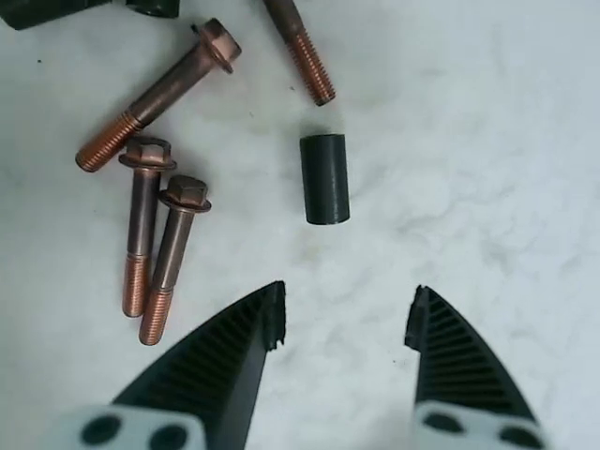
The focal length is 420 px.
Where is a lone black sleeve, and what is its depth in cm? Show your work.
Position in the image: (325, 179)
Edge pixels: (321, 134), (329, 224)
Apparent size = sqrt((329 - 321)**2 + (224 - 134)**2) = 90 px
Physical size ~ 3.4 cm
Distance from the camera = focal length * physical size / apparent size = 420 * 3.4 / 90 = 15.9 cm
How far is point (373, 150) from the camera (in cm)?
17.5
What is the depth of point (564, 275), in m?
0.200
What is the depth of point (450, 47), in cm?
16.7
